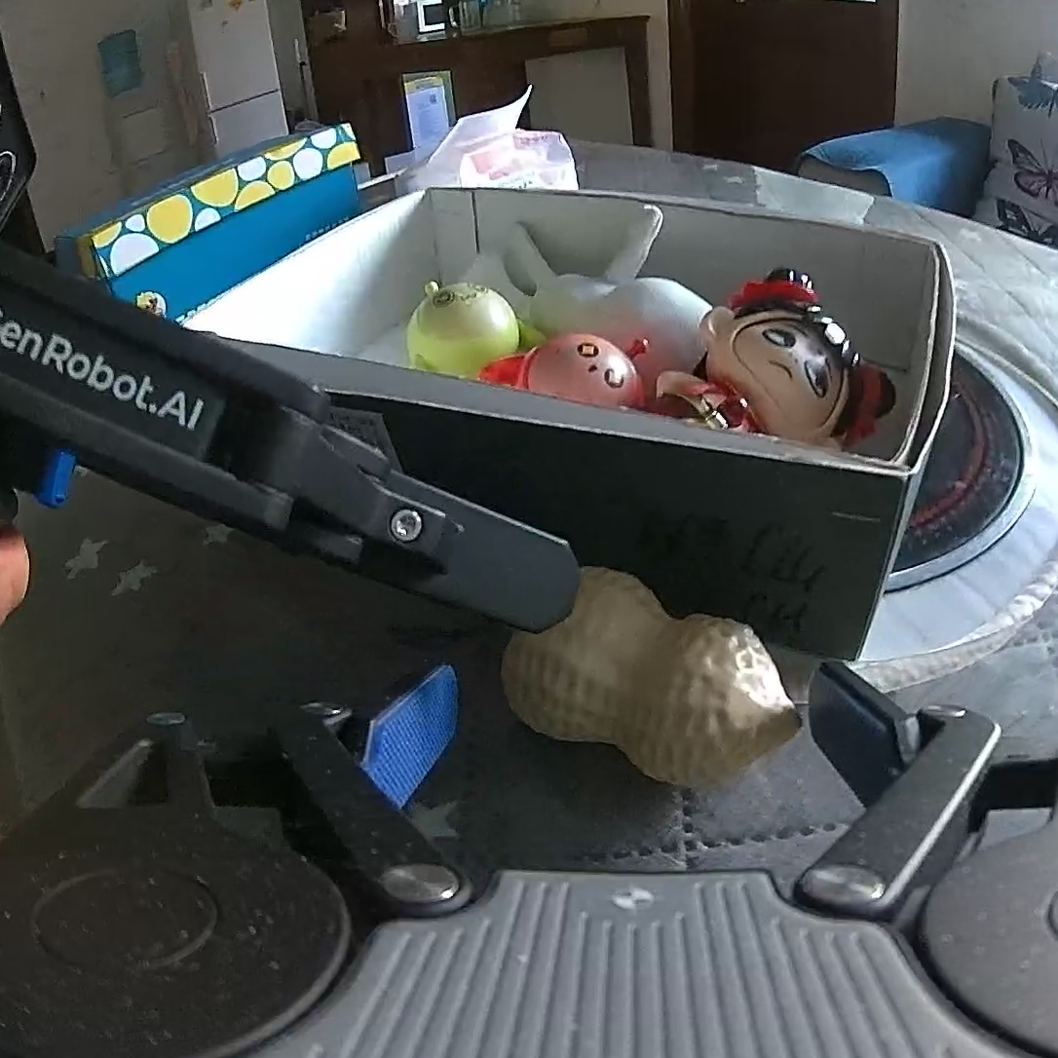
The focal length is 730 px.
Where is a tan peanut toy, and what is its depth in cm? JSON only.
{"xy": [689, 696], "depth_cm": 15.5}
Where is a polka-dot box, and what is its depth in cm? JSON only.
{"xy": [174, 246], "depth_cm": 39.8}
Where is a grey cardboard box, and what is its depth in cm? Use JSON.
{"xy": [780, 537], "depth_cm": 18.3}
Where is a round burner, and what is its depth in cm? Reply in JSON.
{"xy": [975, 488], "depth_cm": 26.5}
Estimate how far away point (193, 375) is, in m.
0.078
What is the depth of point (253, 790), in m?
0.074
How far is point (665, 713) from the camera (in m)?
0.155
